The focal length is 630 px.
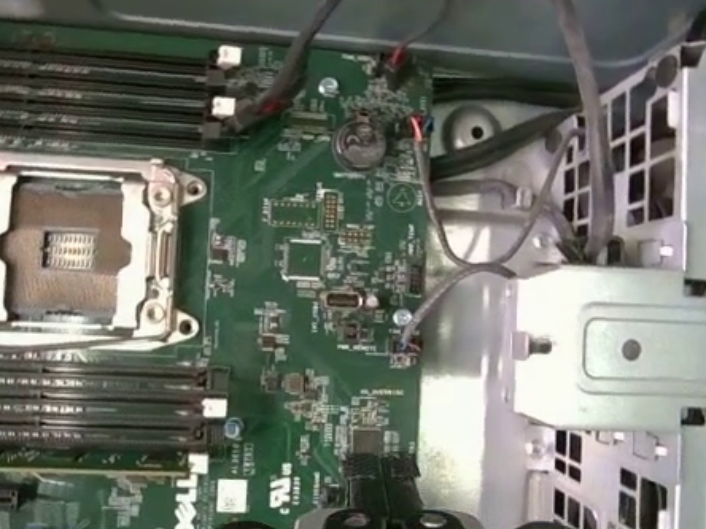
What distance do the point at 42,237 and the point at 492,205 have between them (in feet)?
0.628

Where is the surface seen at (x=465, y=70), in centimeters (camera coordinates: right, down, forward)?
(5.0, -8.7, 28.3)

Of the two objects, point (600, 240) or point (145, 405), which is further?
point (145, 405)

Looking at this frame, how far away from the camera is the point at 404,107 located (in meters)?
0.269

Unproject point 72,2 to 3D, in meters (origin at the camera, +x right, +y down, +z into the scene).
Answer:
(-0.107, -0.100, 0.240)

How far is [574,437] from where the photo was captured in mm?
248

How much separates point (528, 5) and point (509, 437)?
0.176m

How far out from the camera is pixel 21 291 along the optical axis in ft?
0.792

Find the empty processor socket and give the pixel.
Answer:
(58, 248)

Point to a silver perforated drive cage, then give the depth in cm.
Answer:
[702, 310], 19.2 cm

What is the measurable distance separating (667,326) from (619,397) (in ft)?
0.087

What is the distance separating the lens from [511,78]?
289 millimetres

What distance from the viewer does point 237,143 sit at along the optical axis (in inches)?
10.18

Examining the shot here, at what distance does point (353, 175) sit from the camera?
0.264 metres

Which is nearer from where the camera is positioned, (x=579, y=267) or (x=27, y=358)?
(x=579, y=267)

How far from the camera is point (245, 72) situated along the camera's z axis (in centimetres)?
26.1

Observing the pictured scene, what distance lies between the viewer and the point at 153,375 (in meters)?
0.243

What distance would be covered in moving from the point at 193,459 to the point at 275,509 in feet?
0.143

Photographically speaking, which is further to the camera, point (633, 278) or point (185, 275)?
point (185, 275)
